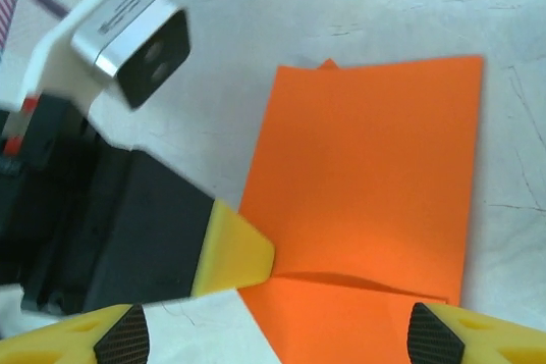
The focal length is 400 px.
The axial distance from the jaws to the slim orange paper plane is 84 millimeters.
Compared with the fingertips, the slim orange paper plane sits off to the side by 36 millimeters right.
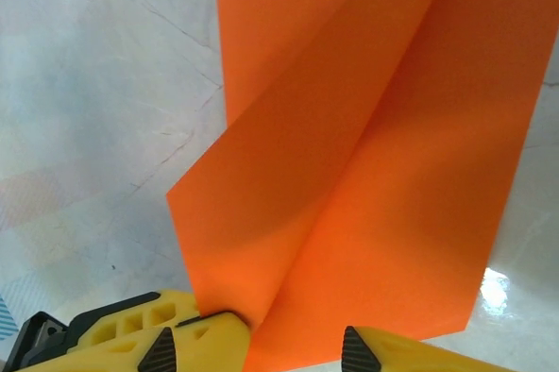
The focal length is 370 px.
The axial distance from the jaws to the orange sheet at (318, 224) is 46 millimeters.
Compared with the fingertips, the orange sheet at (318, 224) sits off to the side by 21 millimeters right.
